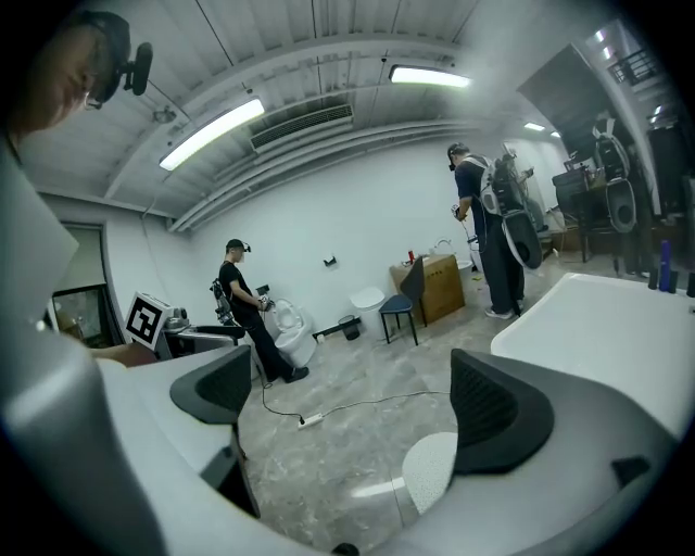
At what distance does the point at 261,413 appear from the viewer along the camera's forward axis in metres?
1.140

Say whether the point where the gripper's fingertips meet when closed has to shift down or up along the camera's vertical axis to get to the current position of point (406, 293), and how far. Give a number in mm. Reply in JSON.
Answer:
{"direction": "down", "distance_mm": 124}

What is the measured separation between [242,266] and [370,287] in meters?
2.009

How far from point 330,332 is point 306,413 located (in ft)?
4.558

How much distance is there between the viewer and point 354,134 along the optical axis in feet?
6.005

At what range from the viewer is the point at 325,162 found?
2224mm

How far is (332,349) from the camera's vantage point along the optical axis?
198.9cm

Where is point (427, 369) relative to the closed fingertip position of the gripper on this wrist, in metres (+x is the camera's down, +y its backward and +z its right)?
(0.711, -1.008, 0.609)

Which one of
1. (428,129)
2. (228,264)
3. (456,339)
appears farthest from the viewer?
(428,129)

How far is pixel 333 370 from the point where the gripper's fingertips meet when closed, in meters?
1.731

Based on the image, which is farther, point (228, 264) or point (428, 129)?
point (428, 129)

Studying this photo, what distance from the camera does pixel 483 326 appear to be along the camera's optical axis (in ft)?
4.113

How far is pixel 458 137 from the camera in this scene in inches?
92.92

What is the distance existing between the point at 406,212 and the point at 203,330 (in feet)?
8.718

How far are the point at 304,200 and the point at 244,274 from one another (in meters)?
1.464

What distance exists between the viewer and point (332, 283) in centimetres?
241.2

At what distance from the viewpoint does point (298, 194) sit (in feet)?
7.536

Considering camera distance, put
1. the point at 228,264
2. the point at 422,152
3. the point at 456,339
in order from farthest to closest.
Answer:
1. the point at 422,152
2. the point at 228,264
3. the point at 456,339

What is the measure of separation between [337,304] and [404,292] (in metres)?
1.330

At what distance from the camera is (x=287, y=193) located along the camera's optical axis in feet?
7.497

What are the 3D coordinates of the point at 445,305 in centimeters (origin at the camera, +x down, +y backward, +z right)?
(38.2, -170.7, 108.5)

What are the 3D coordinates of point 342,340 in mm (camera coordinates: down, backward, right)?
(927, -2141, -103)

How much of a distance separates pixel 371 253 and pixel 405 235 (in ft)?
1.971

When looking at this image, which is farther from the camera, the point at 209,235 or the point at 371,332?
the point at 209,235

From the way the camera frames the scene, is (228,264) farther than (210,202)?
No

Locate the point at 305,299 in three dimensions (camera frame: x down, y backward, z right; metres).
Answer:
(0.405, -2.402, -0.665)

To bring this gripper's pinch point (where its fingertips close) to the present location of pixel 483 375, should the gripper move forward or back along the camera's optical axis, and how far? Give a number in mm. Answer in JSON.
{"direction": "back", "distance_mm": 38}
